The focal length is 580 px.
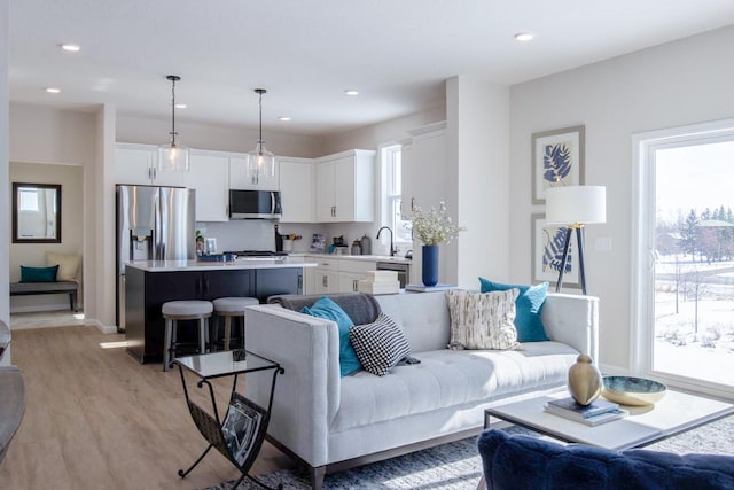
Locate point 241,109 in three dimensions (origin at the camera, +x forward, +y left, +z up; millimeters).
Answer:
(6879, 1499, 1615)

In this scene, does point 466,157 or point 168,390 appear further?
point 466,157

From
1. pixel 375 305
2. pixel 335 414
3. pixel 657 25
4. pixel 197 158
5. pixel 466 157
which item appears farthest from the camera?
pixel 197 158

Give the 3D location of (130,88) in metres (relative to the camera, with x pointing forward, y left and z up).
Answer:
(5.92, 2.43, 1.60)

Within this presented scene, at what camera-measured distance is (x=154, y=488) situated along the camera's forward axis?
2691 millimetres

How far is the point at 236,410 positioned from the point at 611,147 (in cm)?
369

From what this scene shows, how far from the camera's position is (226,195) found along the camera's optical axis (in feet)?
25.2

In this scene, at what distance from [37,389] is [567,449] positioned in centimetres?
455

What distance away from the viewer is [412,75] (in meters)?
5.32

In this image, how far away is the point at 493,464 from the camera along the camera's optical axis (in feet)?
3.22

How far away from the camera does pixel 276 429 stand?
284 cm

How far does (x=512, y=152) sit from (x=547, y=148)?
16.6 inches

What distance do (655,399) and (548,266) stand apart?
2812 mm

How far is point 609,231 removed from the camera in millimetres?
4805

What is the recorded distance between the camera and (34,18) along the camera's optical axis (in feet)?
13.0

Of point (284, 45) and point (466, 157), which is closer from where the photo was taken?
point (284, 45)

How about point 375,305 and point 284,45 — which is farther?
point 284,45

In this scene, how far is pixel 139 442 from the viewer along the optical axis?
328cm

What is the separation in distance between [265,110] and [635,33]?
4211 millimetres

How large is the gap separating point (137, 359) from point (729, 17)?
216 inches

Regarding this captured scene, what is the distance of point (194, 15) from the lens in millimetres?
3879

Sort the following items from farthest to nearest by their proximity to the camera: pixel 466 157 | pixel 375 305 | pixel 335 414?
pixel 466 157, pixel 375 305, pixel 335 414

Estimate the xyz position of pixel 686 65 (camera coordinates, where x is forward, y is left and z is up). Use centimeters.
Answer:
(429, -238, 133)
